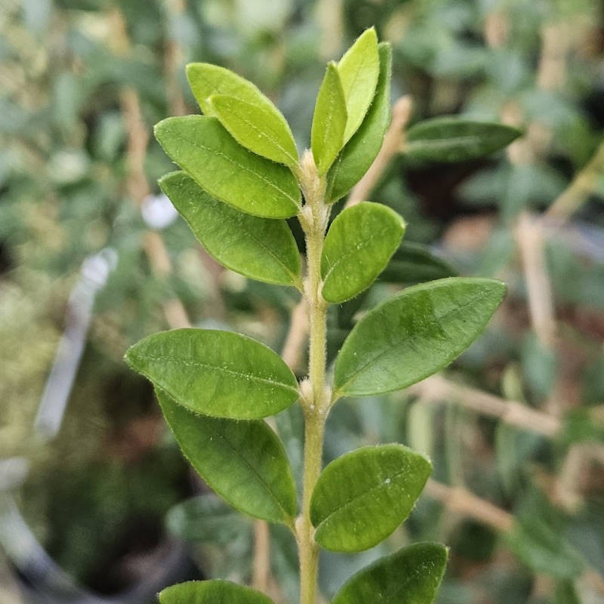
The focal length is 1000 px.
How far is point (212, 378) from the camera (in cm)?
12.9
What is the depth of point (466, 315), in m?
0.125
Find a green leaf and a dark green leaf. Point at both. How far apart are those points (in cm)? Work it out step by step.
Green leaf: pixel (414, 334), depth ≈ 13.1 cm
Dark green leaf: pixel (216, 372), depth ≈ 13.0 cm
Gap across the image ≈ 2.6 cm
Depth gap = 13.1 - 13.0 = 0.1 cm
Total distance = sqrt(gap across the image^2 + depth gap^2) = sqrt(2.6^2 + 0.1^2) = 2.6 cm
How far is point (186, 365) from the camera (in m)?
0.127
